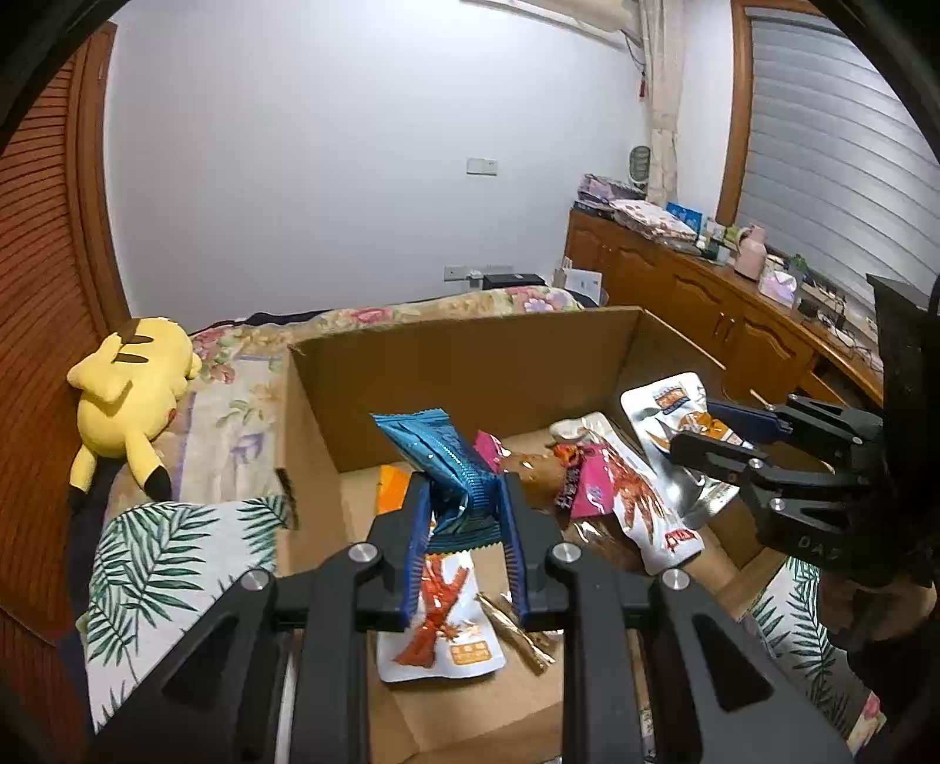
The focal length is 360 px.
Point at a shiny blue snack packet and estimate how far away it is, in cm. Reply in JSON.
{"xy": [426, 439], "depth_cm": 12.3}
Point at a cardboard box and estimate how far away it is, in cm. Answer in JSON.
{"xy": [504, 375], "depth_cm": 27.7}
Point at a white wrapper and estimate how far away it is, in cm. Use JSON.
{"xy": [664, 542], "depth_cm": 21.9}
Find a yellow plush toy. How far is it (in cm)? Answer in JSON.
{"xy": [161, 369], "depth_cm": 56.3}
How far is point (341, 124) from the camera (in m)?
1.164
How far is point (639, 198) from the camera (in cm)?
155.2
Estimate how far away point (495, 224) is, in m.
1.728
